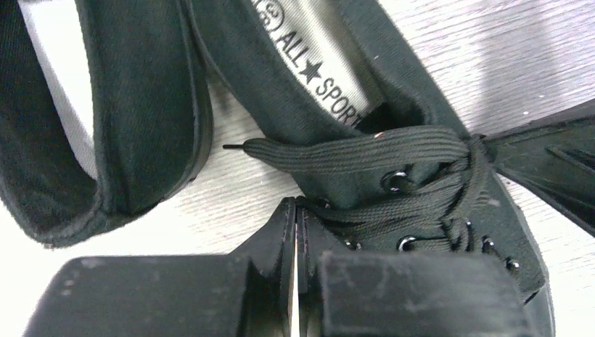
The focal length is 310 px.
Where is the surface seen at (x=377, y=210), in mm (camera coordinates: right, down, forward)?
(31, 17, 123)

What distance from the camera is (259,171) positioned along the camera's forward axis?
159 millimetres

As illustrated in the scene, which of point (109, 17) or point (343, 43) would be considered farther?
point (343, 43)

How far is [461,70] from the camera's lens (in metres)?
0.16

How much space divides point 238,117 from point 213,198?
1.69 inches

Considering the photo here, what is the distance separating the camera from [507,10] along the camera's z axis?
15.6cm

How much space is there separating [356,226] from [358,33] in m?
0.08

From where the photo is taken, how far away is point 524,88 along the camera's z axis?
0.16 metres

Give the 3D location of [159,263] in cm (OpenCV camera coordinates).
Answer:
(-1.5, 1.0, 3.4)

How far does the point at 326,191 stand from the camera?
132 mm

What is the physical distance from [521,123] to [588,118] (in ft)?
0.18

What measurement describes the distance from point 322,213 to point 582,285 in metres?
0.19

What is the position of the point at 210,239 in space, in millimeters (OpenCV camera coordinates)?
(-45, 37, 163)

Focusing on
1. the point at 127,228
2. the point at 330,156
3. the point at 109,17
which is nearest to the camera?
the point at 109,17

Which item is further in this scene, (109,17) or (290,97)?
(290,97)

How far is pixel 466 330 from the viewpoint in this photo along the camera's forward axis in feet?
0.10

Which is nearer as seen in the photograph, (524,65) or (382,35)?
(382,35)

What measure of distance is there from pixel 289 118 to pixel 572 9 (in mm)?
159

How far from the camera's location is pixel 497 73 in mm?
161

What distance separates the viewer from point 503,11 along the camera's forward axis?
0.16m

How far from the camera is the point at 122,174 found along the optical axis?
9.4 centimetres

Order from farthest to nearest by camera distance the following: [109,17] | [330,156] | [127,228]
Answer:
[127,228], [330,156], [109,17]
